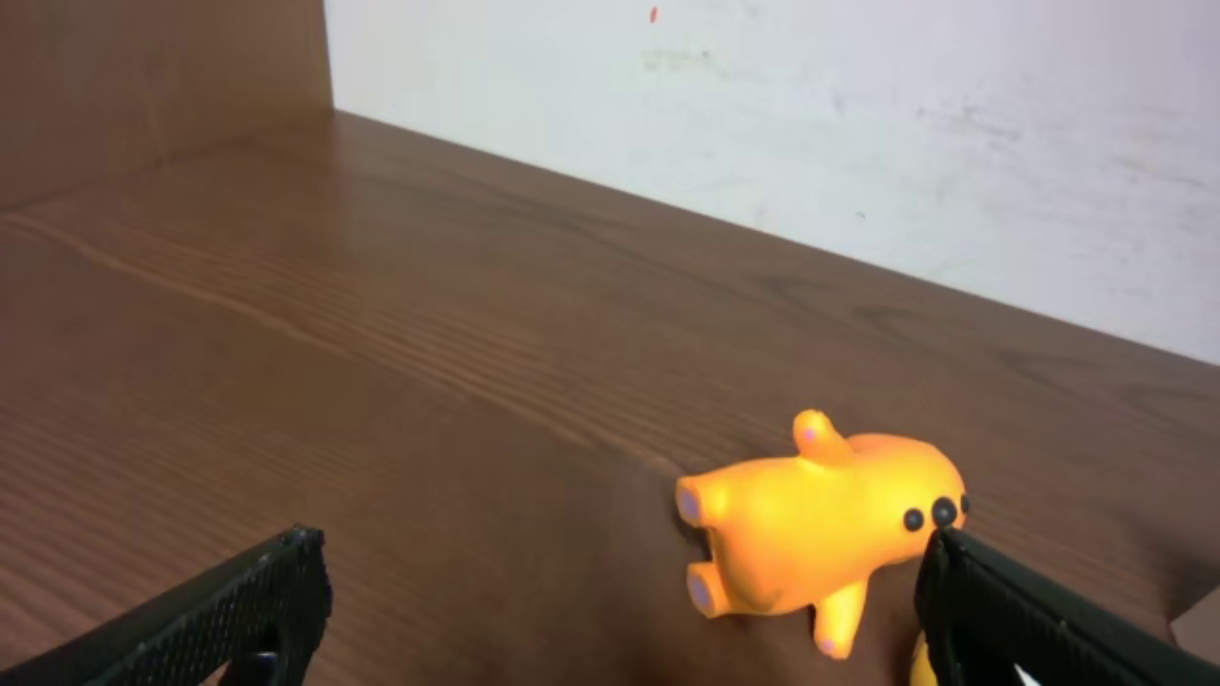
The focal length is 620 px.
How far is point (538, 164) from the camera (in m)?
0.66
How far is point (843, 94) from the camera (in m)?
0.53
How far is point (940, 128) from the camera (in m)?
0.51
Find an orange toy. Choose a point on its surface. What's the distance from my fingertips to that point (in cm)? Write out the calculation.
Where the fingertips would meet: at (608, 563), depth ≈ 9.5 cm
Orange toy: at (820, 515), depth ≈ 24.5 cm
Ahead = object depth - fingertip depth = 24.5 - 9.5 = 15.0 cm
Right of the fingertips ≈ 8.2 cm
Down from the fingertips ≈ 3.4 cm
Distance = sqrt(ahead^2 + right^2 + down^2) = sqrt(15.0^2 + 8.2^2 + 3.4^2) = 17.4 cm
